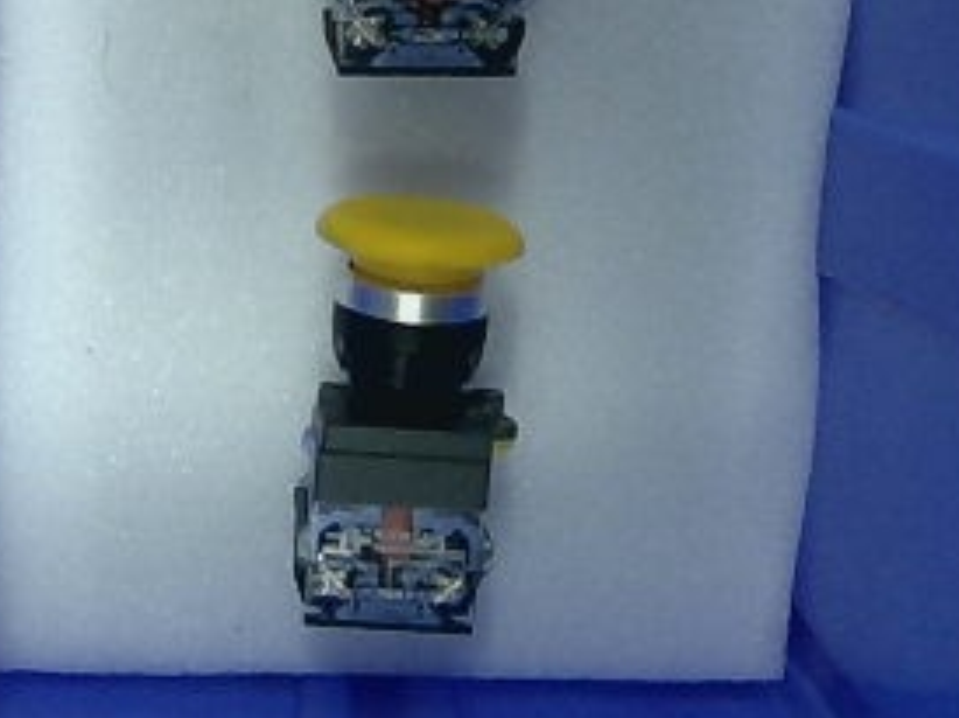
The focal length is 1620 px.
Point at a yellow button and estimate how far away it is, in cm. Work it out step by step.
Pixel: (404, 239)
Opposite edges: (334, 243), (523, 243)
Size in the image = 523 - 334 = 189 px
Real size ≈ 3.5 cm
Depth = focal length × real size / size in the image = 1620 × 3.5 / 189 = 30.0 cm
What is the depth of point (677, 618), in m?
0.335
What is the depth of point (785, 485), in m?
0.331
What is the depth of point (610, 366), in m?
0.328
